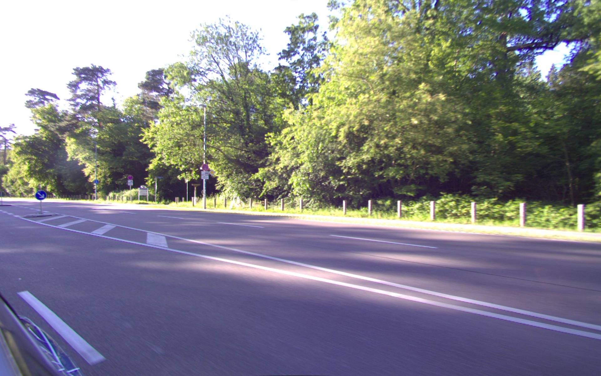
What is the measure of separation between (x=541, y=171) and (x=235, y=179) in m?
26.8

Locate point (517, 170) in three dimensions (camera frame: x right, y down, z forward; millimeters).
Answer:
(12280, -879, 17282)

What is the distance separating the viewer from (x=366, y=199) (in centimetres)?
1889

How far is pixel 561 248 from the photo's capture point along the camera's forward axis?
7.14 meters

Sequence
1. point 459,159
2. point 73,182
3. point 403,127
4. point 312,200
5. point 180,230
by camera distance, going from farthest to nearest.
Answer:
point 73,182
point 312,200
point 459,159
point 403,127
point 180,230

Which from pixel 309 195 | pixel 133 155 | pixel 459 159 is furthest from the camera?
pixel 133 155

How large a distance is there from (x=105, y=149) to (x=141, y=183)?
684 cm

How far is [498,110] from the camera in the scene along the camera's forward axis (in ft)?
52.8

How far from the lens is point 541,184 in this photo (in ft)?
70.7

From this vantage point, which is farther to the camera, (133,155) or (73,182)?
(73,182)

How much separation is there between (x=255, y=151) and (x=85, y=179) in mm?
44503

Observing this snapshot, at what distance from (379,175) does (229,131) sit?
17.0 m

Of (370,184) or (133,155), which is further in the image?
(133,155)

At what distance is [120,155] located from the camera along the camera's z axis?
165ft

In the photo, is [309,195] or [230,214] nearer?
[309,195]

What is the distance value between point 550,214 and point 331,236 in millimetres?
9570

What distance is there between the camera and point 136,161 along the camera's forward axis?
4670 centimetres

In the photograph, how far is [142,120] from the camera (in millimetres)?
57093

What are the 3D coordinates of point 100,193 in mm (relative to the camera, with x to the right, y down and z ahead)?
(-31467, 1024, 50251)

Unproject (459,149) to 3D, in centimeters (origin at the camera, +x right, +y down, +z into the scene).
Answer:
(762, -167, 1451)

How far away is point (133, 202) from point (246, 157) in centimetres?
2131

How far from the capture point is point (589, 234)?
9988 millimetres

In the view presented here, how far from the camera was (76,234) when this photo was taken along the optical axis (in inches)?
456
